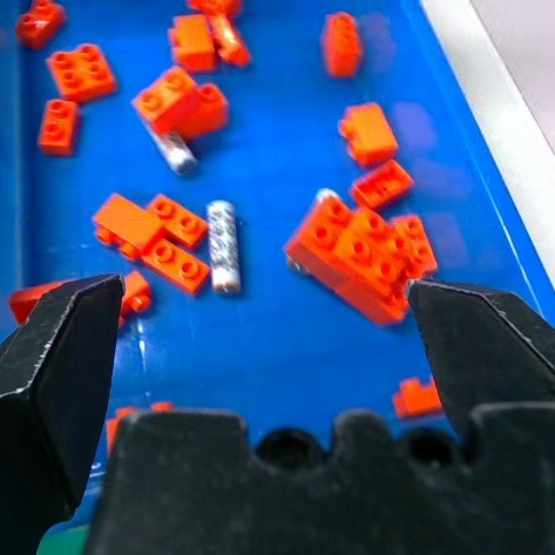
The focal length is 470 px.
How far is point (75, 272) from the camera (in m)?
0.232
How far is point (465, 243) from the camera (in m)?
0.217
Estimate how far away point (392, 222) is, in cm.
24.8
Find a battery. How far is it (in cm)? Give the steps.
Location: (221, 211)
Opposite edges: (220, 200), (227, 294)
Span in pixels = sqrt((227 - 220)^2 + (294 - 200)^2) = 94 px
Real span ≈ 4.9 cm
Depth = focal length * real span / span in pixels = 470 * 4.9 / 94 = 24.5 cm
